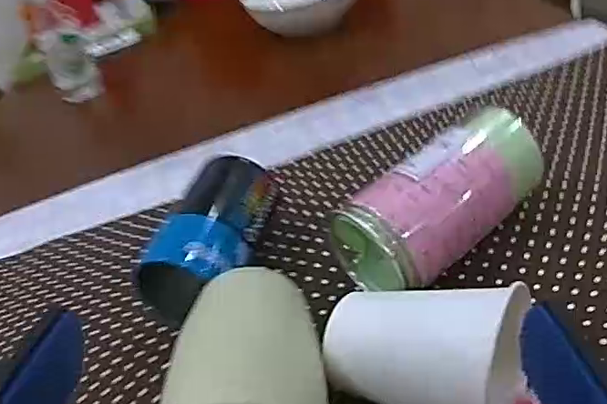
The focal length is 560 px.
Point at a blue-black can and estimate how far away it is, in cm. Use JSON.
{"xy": [204, 238], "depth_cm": 32.9}
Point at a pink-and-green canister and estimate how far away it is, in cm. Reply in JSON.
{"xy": [437, 202], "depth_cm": 30.6}
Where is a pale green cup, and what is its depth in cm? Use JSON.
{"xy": [245, 388], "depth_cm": 21.2}
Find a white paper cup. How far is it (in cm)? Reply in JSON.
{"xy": [423, 357], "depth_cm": 22.6}
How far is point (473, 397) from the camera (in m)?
0.207
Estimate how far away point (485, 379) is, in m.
0.203
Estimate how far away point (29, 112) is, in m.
0.797
